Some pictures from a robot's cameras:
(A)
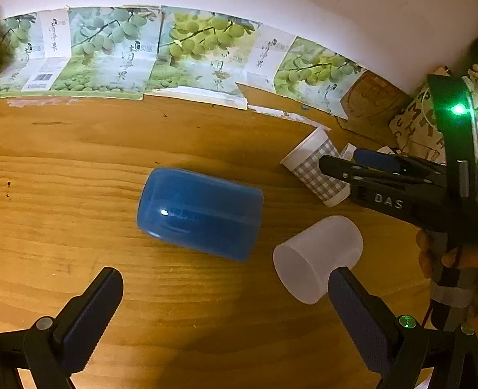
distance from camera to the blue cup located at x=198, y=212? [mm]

197

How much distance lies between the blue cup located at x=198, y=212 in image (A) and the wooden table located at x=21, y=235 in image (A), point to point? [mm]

190

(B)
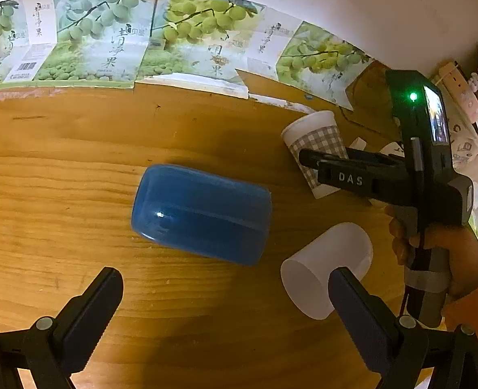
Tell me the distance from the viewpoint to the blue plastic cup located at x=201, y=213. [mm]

173

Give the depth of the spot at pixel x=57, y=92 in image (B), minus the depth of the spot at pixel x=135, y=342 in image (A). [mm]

52

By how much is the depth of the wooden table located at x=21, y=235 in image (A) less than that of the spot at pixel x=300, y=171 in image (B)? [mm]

123

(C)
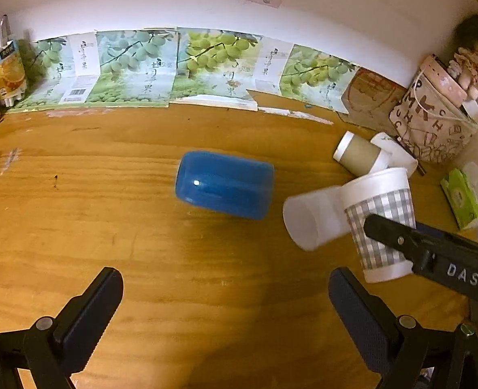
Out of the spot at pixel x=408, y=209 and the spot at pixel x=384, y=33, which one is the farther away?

spot at pixel x=384, y=33

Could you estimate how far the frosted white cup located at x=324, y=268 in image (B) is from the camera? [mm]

190

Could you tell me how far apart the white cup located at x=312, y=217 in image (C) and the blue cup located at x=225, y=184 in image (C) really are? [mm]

98

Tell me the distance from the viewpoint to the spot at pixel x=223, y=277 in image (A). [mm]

232

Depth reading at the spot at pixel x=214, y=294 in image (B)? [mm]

206

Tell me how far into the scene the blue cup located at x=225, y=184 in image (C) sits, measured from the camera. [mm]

254

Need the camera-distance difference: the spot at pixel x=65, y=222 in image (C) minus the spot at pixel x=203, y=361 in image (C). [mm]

39

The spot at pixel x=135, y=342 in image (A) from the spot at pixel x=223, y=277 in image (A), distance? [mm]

106

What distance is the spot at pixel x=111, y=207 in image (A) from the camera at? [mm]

227

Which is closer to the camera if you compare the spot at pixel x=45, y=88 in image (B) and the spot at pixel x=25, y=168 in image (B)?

spot at pixel x=25, y=168 in image (B)

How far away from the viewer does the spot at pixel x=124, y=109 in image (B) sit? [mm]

252

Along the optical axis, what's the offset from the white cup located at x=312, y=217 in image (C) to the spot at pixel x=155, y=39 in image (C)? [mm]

105

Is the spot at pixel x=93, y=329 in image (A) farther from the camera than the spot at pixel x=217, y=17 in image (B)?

No

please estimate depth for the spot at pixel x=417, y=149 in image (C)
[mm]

459

